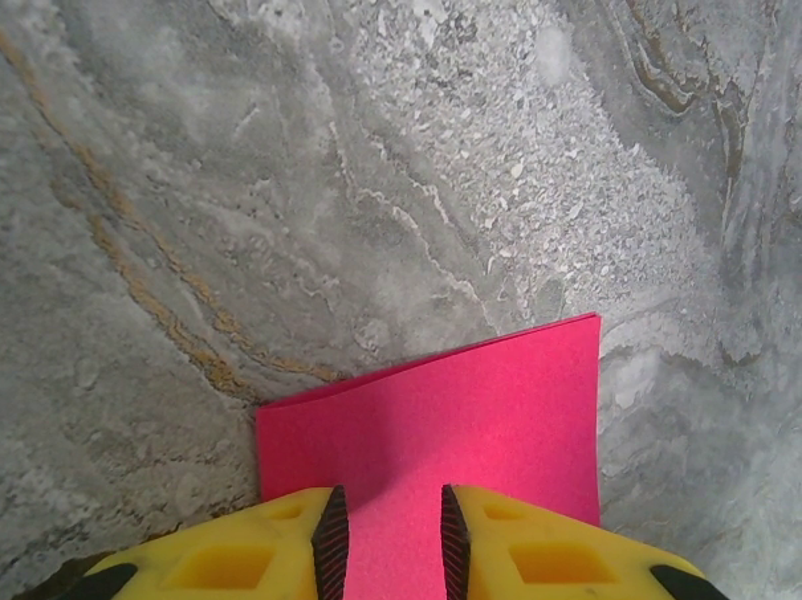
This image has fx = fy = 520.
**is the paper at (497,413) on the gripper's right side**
Yes.

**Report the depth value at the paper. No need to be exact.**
The camera depth at the paper is 12 centimeters.

